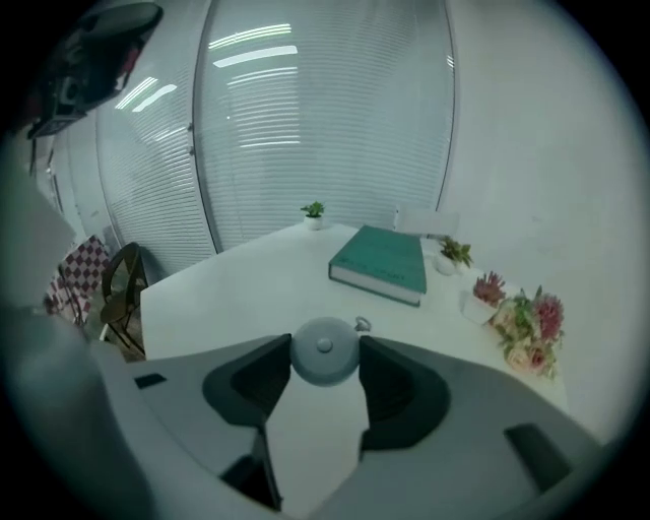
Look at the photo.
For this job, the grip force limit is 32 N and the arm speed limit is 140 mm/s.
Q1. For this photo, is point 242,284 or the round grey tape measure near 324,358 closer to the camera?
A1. The round grey tape measure near 324,358.

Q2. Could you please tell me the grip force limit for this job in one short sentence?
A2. The grip force limit is 32 N.

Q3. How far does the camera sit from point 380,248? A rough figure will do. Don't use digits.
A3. Thirty-three centimetres.

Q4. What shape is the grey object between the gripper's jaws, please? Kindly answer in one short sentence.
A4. It is round, like a disc.

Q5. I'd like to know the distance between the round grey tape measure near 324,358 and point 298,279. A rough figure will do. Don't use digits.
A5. Twenty centimetres.

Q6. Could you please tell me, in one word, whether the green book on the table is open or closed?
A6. Closed

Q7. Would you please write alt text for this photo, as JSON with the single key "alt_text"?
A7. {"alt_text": "A gripper holds a grey object over a white table with a green book, small potted plants and a bunch of flowers."}

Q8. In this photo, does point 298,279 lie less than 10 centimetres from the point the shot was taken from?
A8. No.

